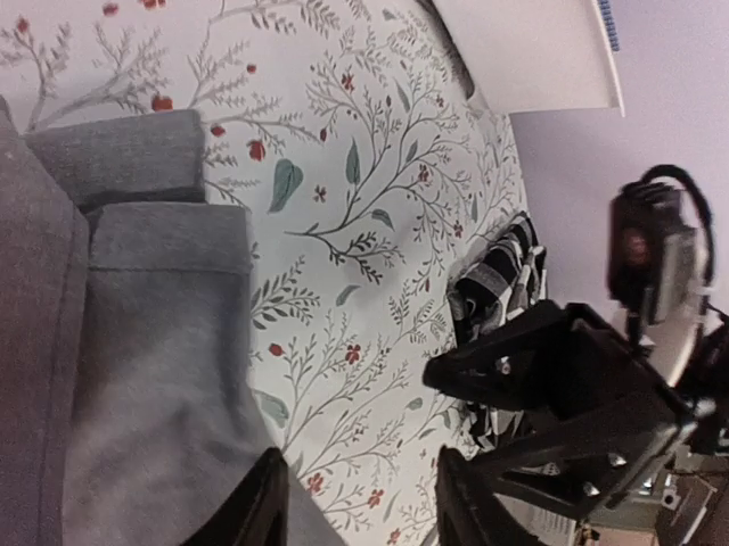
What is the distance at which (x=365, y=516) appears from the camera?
9.89 inches

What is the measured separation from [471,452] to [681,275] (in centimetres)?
35.1

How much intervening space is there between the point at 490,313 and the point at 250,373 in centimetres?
22.9

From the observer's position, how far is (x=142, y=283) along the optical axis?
12.0 centimetres

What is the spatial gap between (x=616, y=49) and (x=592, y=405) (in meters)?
0.457

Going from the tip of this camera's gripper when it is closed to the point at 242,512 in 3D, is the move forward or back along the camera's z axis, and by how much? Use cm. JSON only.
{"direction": "back", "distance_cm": 3.1}

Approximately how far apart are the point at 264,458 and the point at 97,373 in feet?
0.238

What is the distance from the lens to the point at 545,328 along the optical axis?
0.176m

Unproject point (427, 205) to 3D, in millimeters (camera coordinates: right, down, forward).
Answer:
(56, -53, 321)

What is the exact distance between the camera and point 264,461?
0.082 m

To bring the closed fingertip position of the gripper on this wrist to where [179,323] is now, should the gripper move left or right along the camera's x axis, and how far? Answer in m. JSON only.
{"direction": "left", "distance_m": 0.066}

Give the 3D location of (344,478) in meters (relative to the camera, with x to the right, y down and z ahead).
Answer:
(-0.011, 0.142, 0.235)

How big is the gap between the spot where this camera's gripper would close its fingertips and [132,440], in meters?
0.087

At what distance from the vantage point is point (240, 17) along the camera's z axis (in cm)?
17.7

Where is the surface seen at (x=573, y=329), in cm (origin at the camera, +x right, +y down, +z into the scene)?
(11.3, 3.2, 18.3)

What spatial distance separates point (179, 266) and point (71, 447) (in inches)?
3.04

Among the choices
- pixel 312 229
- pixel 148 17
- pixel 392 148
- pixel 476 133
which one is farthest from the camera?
pixel 476 133

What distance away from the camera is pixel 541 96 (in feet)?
1.128

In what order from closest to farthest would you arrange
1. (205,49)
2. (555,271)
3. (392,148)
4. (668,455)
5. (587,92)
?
(668,455) → (205,49) → (392,148) → (587,92) → (555,271)

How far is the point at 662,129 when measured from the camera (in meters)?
0.436

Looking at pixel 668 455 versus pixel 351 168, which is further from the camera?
pixel 351 168

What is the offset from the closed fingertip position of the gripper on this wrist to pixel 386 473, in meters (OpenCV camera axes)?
(0.020, 0.108, 0.179)

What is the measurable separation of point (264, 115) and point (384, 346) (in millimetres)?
172

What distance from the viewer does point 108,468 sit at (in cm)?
10.7

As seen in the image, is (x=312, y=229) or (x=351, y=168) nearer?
(x=312, y=229)

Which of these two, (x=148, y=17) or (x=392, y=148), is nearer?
(x=148, y=17)

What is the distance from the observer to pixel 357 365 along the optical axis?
248mm
